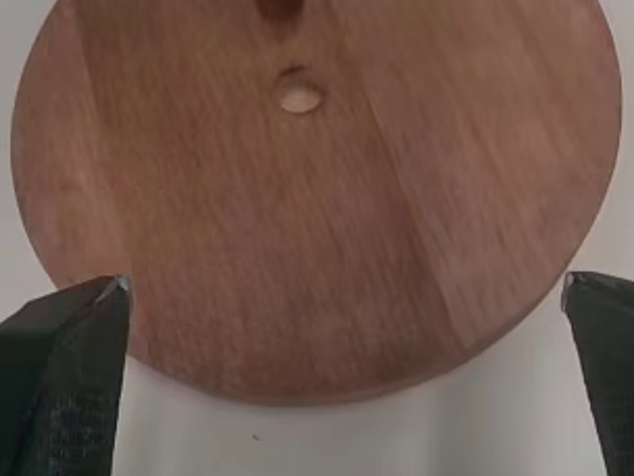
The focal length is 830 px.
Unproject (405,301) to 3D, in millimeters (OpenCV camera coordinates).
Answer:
(18, 13, 170)

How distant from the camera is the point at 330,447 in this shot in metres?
0.172

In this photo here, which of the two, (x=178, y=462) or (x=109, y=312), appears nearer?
(x=109, y=312)

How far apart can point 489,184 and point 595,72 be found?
3.6 cm

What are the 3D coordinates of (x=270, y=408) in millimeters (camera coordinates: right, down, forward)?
(-10, 36, 177)

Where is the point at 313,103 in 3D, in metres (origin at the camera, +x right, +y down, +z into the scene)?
(-0.001, -0.031, 0.188)

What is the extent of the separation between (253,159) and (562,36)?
0.075 meters

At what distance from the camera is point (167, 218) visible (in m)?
0.183

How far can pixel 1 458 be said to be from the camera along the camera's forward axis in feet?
0.209

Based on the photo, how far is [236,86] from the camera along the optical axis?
0.632 ft

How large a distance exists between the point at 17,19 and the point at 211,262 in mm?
100

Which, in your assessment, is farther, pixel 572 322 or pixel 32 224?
pixel 32 224

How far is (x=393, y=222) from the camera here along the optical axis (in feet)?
0.578

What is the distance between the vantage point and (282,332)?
0.562 ft

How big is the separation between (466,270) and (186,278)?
0.194 feet

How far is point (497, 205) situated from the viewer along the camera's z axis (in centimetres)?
17.5

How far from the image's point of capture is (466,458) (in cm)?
16.7

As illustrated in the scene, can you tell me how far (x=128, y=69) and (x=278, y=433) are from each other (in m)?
0.094

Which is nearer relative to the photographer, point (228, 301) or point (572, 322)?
point (572, 322)

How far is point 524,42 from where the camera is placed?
18.7cm

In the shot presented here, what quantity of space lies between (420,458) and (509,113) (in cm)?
7.6
